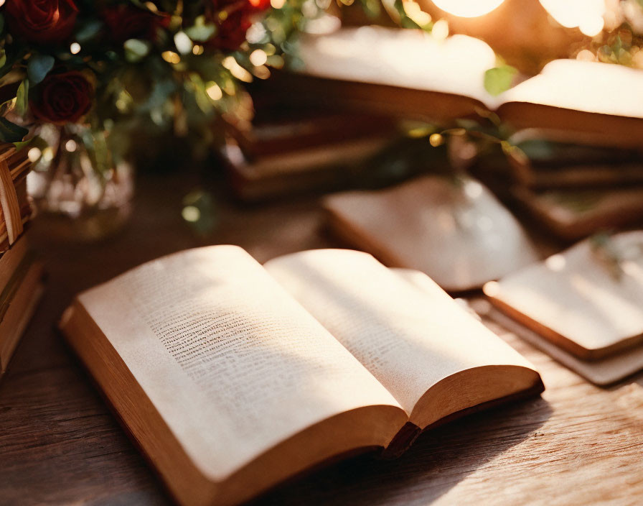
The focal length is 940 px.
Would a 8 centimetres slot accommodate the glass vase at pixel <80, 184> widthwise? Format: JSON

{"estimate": false}

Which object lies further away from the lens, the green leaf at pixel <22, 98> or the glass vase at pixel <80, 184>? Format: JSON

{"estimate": "glass vase"}

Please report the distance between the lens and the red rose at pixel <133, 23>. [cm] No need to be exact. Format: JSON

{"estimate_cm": 85}

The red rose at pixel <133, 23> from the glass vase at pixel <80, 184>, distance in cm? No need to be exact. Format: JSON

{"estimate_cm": 21}

